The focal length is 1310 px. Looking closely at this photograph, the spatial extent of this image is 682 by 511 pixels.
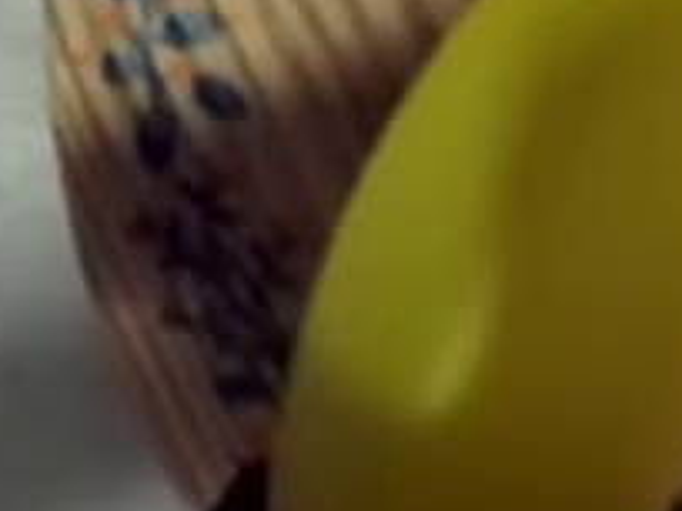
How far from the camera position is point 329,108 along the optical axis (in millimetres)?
154

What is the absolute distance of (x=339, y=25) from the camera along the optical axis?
0.490 feet

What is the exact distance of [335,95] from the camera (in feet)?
0.501

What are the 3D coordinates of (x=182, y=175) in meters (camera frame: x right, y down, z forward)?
(-0.020, -0.010, 0.160)

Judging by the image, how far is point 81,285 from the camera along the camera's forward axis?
0.185 metres

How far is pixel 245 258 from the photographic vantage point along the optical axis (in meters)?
0.162

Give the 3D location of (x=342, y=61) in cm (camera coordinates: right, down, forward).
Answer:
(0.0, -2.3, 15.1)

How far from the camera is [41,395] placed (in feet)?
0.644

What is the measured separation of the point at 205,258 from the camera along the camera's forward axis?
0.163 meters

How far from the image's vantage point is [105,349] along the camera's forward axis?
0.184 metres

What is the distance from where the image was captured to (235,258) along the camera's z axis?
163 mm
